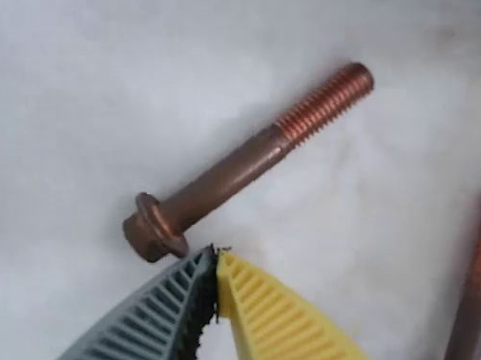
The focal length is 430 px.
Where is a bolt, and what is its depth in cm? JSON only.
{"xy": [248, 161], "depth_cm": 11.9}
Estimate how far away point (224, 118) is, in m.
0.123
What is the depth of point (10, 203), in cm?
12.5
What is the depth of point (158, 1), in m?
0.116
